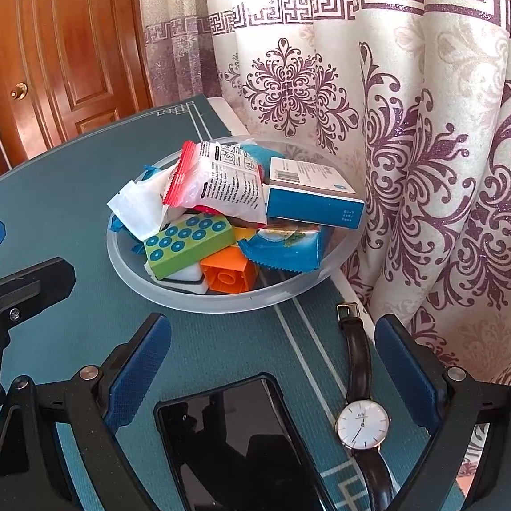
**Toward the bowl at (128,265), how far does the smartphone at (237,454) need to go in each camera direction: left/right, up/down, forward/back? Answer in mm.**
84 mm to the left, then 96 mm up, then 64 mm forward.

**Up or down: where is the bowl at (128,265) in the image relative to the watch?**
Up.

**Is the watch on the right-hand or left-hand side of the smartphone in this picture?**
Right.

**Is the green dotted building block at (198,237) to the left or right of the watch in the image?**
Left.

